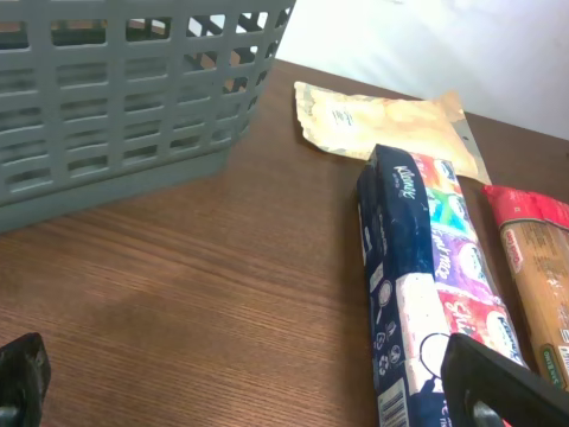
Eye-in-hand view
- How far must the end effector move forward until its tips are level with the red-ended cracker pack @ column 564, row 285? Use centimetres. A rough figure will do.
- 18 centimetres
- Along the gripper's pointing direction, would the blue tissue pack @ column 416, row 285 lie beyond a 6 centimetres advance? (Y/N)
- Y
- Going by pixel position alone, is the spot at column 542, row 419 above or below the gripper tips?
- below
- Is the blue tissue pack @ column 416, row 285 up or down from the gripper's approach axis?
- down
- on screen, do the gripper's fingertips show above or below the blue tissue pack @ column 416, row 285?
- below
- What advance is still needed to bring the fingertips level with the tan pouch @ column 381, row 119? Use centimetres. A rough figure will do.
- 41 centimetres
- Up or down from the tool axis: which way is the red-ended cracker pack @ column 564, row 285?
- down
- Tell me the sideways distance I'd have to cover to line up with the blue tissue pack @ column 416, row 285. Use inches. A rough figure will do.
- 4 inches right
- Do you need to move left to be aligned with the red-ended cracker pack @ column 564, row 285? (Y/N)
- N
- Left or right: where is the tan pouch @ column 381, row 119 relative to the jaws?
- right
